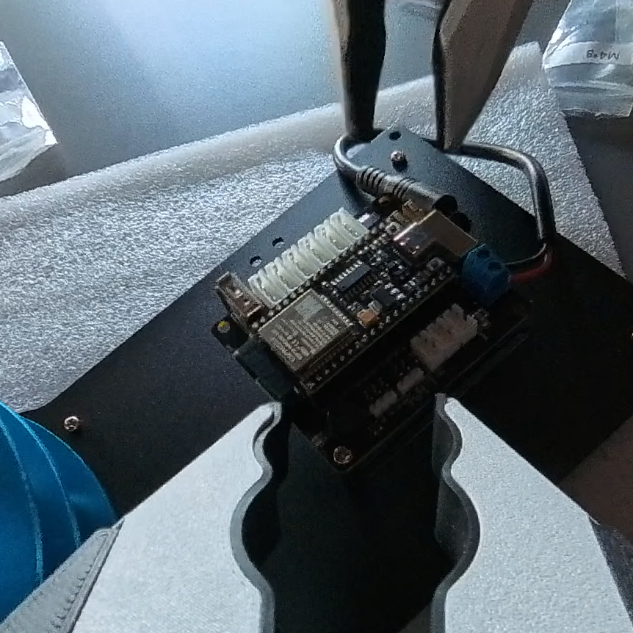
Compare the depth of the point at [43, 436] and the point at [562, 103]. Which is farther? The point at [562, 103].
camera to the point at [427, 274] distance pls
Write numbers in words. Sixteen centimetres.
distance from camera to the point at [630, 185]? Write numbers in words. Twenty-one centimetres.
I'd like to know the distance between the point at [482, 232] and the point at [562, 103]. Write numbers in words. Seven centimetres.
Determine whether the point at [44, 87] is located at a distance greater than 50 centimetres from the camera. No.
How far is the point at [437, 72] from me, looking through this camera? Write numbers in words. Seventeen centimetres.
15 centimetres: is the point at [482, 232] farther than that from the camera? Yes.
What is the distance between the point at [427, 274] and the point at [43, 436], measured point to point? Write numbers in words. Ten centimetres.
